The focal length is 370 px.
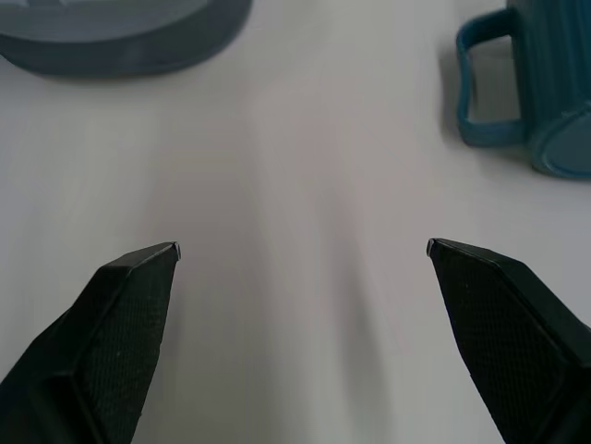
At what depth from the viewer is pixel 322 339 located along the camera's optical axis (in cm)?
15.9

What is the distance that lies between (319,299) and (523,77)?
0.146m

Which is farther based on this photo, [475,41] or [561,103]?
[475,41]

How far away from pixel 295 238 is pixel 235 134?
0.227 feet

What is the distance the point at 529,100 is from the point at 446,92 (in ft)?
0.161

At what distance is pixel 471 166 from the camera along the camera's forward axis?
191 mm

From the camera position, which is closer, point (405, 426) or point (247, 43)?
point (405, 426)

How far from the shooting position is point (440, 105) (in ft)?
0.677

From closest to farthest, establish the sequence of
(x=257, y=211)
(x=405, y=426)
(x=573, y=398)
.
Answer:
1. (x=573, y=398)
2. (x=405, y=426)
3. (x=257, y=211)

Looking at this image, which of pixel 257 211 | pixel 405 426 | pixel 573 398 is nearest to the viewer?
pixel 573 398

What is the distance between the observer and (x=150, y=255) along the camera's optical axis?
0.085 metres

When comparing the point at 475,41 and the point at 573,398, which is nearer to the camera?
the point at 573,398

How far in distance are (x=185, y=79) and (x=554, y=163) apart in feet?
0.675

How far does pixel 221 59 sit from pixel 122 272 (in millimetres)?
188

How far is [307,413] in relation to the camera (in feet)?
0.483

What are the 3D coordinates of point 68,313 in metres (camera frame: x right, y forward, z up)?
(-0.038, 0.063, -0.016)

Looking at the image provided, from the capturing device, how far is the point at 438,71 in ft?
0.709

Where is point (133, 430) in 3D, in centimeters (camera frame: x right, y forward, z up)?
(-3.0, 7.0, -4.0)

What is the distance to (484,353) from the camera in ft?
0.245

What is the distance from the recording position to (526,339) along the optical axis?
0.063 m

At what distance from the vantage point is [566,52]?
0.491ft

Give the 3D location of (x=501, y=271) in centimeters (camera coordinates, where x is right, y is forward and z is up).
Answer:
(4.2, 7.2, -1.0)
